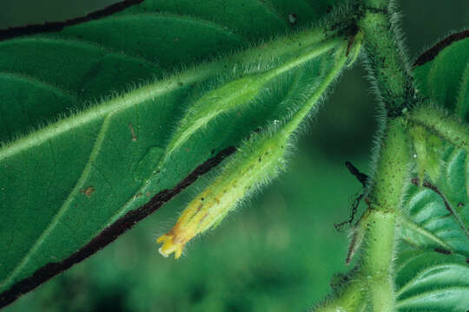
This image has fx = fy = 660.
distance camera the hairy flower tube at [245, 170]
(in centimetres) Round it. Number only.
11
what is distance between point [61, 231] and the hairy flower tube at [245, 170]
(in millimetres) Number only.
35
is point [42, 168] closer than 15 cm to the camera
Yes
